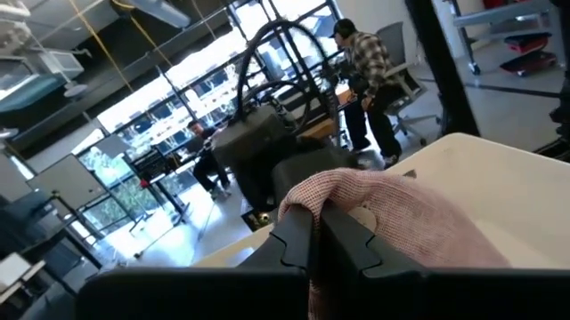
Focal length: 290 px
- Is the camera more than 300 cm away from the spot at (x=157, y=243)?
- yep
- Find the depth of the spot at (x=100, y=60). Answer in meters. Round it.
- 3.64 m, roughly.
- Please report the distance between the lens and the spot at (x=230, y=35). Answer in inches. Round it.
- The depth is 146 in.
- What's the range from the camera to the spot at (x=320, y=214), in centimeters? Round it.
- Depth: 9 cm.
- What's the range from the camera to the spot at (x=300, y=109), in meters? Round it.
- It's 2.00 m away.
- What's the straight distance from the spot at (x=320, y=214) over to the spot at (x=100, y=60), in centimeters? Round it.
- About 449 cm.
